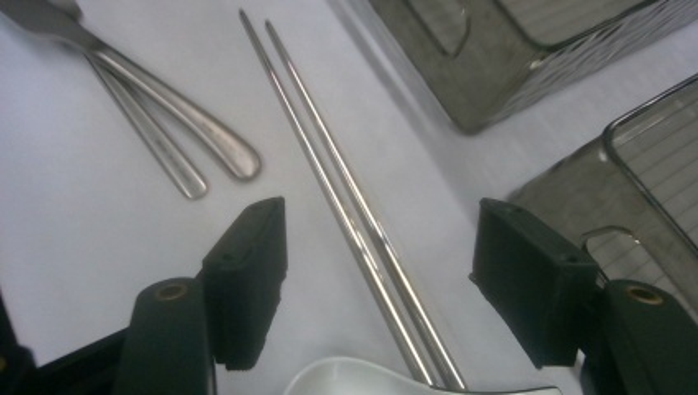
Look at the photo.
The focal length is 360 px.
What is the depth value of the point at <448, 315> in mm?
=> 181 mm
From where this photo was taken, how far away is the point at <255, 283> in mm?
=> 73 mm
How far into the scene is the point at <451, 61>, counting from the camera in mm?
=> 187 mm
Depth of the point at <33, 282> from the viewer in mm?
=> 165 mm
